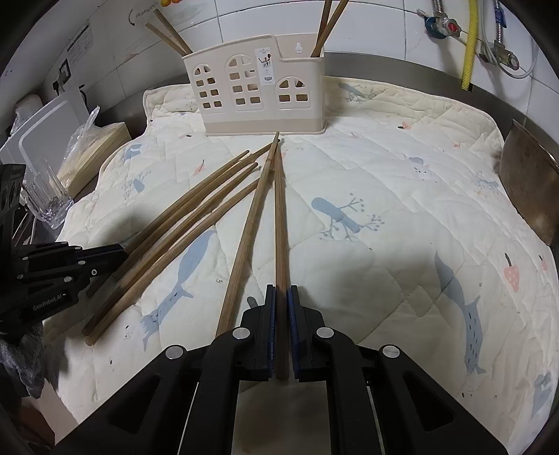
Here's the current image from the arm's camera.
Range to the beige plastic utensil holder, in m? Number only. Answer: 0.22
